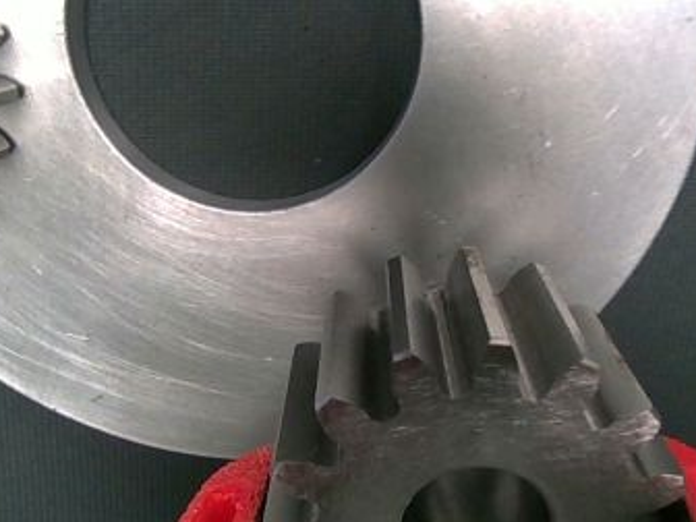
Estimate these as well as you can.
The segment joining the surface at (494, 264) and the disc near (552, 75) has a length of 2.9 cm.
In this image, the depth of the disc near (552, 75) is roughly 11.3 cm.
The scene depth at the surface at (636, 183) is 11.7 cm.
In this image, the depth of the surface at (494, 264) is roughly 12.1 cm.
